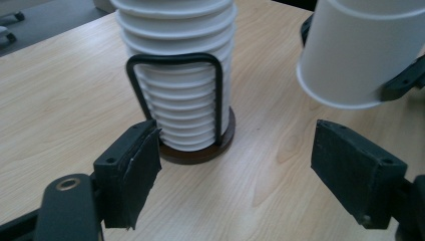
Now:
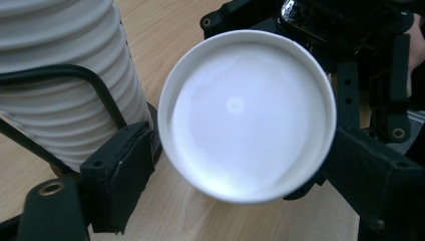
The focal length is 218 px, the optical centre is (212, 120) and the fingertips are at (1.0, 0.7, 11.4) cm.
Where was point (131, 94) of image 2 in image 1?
[226, 86]
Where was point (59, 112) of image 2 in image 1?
[182, 90]
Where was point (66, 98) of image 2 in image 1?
[192, 79]
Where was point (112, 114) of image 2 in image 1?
[217, 96]
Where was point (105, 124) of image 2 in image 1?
[208, 104]
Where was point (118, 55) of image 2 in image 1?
[229, 52]
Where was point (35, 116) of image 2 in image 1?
[165, 90]
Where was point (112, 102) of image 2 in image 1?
[221, 86]
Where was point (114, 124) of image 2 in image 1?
[214, 105]
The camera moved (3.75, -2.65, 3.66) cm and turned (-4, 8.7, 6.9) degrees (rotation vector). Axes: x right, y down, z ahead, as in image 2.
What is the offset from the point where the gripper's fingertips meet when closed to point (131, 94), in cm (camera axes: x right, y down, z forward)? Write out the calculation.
Same point in image 1: (226, 86)
Lens distortion: small
Without the rotation = (226, 86) rotated by (4, -8.7, -6.9) degrees = (188, 71)
Shift in x = 188 − 131 = 57 px
Pixels from centre = 188 − 212 = -24 px
Depth = (focal length × move right − pixels from centre × move ahead) ÷ shift = (218 × 3.75 − (-24) × 3.66) ÷ 57 = (817.5 − (-87.84)) ÷ 57 = 905.34 ÷ 57 = 15.9 cm
Right of the camera = (x − centre x) × depth ÷ focal length = (131 − 212) × 15.9 ÷ 218 = -5.9 cm
Down from the camera = (y − centre y) × depth ÷ focal length = (94 − 120) × 15.9 ÷ 218 = -1.9 cm
Offset = (right, down, depth) − fingertips = (-5.9, -1.9, 15.9) − (1.0, 0.7, 11.4) = (-6.9, -2.6, 4.5) cm
Would closing now pinch that exact spot? no
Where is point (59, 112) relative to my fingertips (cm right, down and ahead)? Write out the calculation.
Same point in image 1: (182, 90)
Lens distortion: small
Without the rotation = (182, 90) rotated by (4, -8.7, -6.9) degrees = (142, 79)
Shift in x = 142 − 59 = 83 px
Pixels from centre = 142 − 212 = -70 px
Depth = (focal length × move right − pixels from centre × move ahead) ÷ shift = (218 × 3.75 − (-70) × 3.66) ÷ 83 = (817.5 − (-256.2)) ÷ 83 = 1073.7 ÷ 83 = 12.9 cm
Right of the camera = (x − centre x) × depth ÷ focal length = (59 − 212) × 12.9 ÷ 218 = -9.1 cm
Down from the camera = (y − centre y) × depth ÷ focal length = (112 − 120) × 12.9 ÷ 218 = -0.5 cm
Offset = (right, down, depth) − fingertips = (-9.1, -0.5, 12.9) − (1.0, 0.7, 11.4) = (-10.1, -1.2, 1.5) cm
Would closing now pinch that exact spot? no
